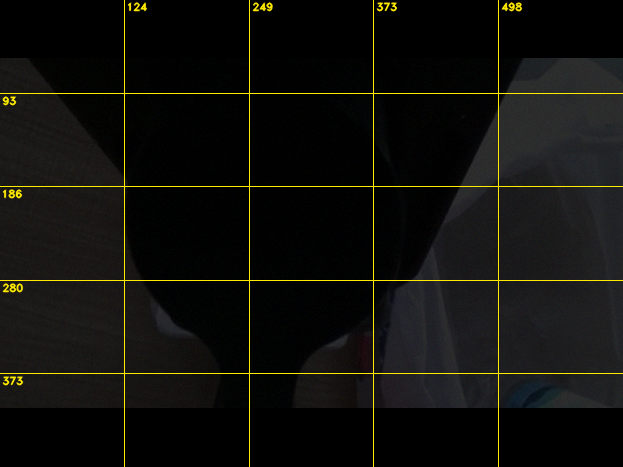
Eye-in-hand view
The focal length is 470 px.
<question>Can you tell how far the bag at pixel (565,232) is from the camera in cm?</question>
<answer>35.9</answer>
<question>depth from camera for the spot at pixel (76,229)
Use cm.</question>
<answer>26.2</answer>
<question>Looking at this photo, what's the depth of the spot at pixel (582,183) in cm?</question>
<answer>35.1</answer>
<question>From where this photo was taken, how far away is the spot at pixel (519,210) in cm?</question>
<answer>35.9</answer>
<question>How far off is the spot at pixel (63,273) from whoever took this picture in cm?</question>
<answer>25.9</answer>
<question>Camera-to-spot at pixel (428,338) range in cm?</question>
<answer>26.9</answer>
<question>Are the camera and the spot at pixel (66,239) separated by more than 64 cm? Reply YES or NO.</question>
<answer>NO</answer>
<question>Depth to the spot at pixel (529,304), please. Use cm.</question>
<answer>36.0</answer>
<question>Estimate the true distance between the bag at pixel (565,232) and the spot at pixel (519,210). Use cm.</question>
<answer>4.3</answer>
